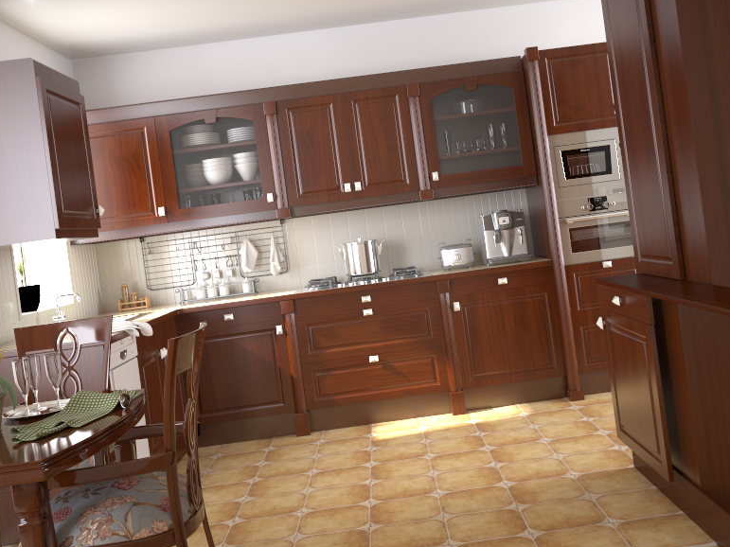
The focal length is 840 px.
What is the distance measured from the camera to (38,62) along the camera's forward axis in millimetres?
3629

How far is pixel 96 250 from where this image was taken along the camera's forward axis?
214 inches

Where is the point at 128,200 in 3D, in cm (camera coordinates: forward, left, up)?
(495, 139, 43)

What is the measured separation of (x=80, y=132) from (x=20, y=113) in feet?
1.42

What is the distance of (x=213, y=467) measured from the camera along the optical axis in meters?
4.45

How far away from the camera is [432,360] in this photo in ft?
16.0

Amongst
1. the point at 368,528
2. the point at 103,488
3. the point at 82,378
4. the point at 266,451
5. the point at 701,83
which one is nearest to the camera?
the point at 103,488

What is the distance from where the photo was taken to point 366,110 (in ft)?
16.1

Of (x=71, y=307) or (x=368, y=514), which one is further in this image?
(x=71, y=307)

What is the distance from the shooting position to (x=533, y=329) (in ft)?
15.9

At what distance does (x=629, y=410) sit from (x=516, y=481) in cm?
59

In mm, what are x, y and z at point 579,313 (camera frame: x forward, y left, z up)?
(4836, -1248, -232)

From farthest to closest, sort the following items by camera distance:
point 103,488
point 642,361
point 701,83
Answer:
1. point 642,361
2. point 701,83
3. point 103,488

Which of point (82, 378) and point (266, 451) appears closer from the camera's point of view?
point (82, 378)

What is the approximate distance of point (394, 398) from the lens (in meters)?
4.90

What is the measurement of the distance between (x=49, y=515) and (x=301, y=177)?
3.33m

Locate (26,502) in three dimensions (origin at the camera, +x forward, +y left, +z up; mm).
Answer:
(1743, 682, -461)

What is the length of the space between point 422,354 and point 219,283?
4.76 ft

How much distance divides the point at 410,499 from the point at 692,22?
2.13 m

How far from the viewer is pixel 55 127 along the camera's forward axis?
3694 millimetres

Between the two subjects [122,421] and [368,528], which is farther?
[368,528]

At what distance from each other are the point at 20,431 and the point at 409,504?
71.8 inches

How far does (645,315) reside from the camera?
2.87 meters
